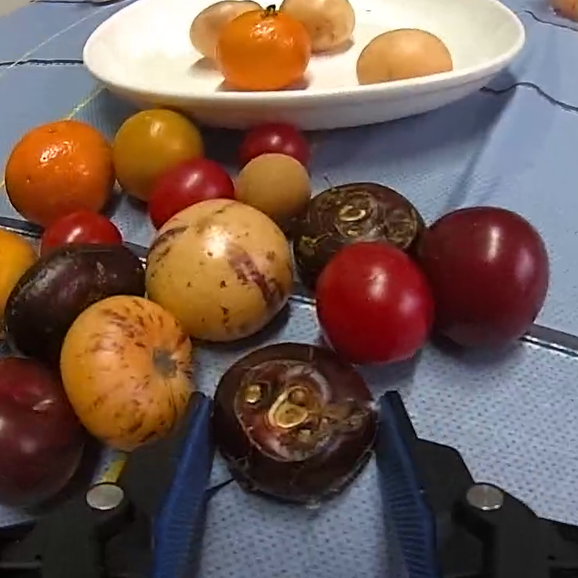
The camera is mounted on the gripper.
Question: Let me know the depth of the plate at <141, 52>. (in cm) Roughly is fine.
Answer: About 27 cm.

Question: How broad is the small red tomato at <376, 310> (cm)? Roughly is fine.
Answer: Best guess: 3 cm.

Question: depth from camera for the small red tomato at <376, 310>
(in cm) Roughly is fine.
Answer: Maybe 11 cm.

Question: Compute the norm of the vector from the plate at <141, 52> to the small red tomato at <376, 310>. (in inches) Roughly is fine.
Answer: Looks like 10 in.

